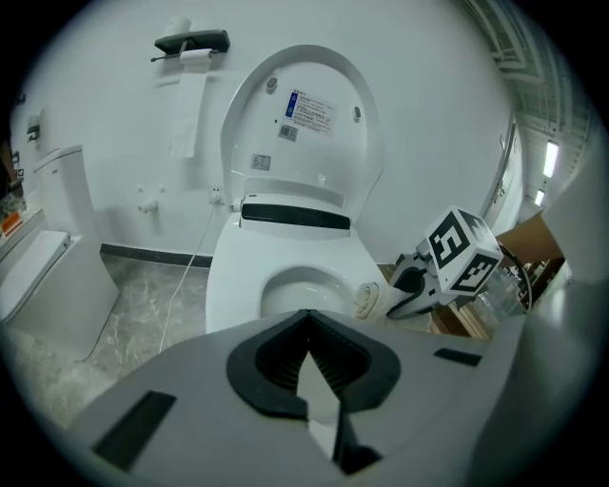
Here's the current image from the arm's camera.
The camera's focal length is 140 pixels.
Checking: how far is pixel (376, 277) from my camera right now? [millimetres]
325 millimetres
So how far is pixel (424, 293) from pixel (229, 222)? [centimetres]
39.8 centimetres
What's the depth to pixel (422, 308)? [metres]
0.162 metres
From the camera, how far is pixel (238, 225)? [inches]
12.3 inches
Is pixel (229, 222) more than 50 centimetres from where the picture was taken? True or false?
False
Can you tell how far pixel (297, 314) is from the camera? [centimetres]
10.1 centimetres
